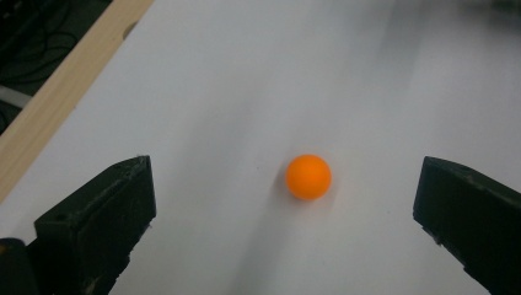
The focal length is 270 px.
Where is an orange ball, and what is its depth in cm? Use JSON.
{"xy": [309, 172], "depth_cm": 22.7}
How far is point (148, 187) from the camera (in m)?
0.08
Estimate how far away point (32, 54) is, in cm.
150.1
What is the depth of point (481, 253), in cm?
6.7
